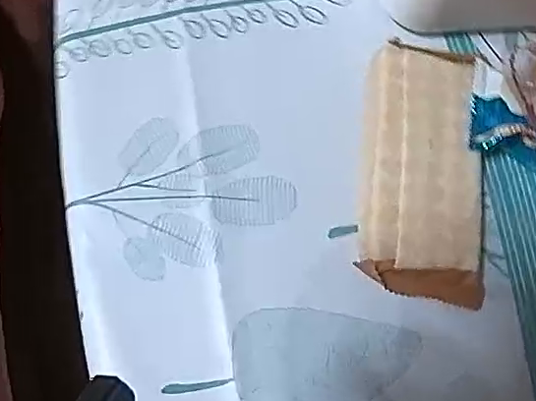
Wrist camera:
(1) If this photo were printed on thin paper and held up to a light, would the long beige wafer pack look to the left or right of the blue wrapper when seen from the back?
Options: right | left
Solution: right
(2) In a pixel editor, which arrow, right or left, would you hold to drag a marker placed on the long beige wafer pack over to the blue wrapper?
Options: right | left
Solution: right
